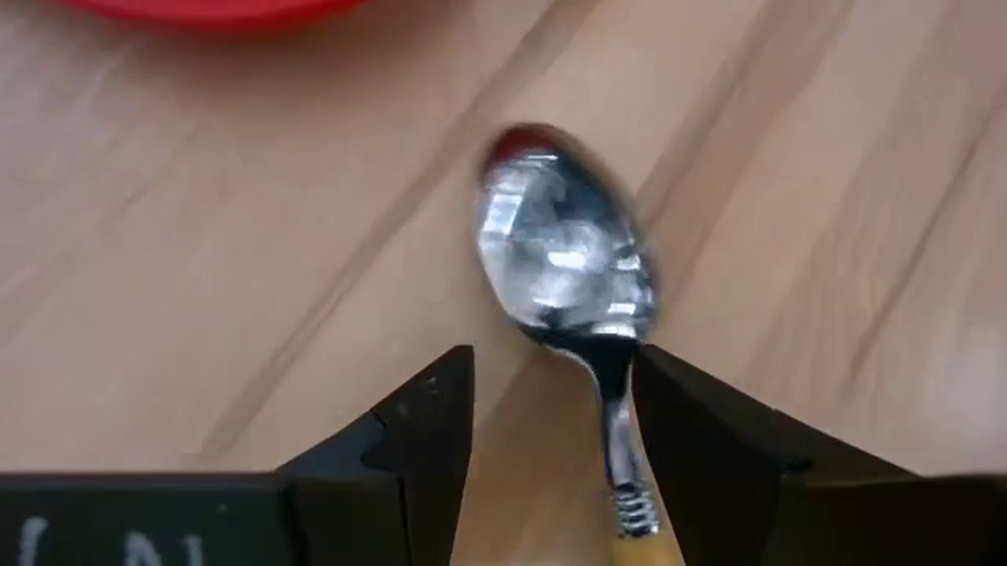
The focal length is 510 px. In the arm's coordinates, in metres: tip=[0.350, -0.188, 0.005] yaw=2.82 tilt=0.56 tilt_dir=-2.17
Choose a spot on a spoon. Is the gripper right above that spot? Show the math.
Spoon: pixel (568, 269)
Spot straight below the gripper: (546, 377)
Error right in the picture ≈ 0.003 m
Error up in the picture ≈ 0.023 m
Picture right, in the arm's axes = (cos(yaw), sin(yaw)) = (cos(2.82), sin(2.82)) = (-0.949, 0.316)
Picture up, in the arm's axes = (-sin(yaw), cos(yaw)) = (-0.316, -0.949)
Move = error right × picture right + error up × picture up = 0.003 × (-0.949, 0.316) + 0.023 × (-0.316, -0.949) = (-0.010, -0.021) m
Target = tip + move = (0.350, -0.188) + (-0.010, -0.021) = (0.340, -0.209) m
Distance to move = √((-0.010)² + (-0.021)²) = 0.023 m
Lined up (within 0.02 m)? 0.023 ≥ 0.02, so no
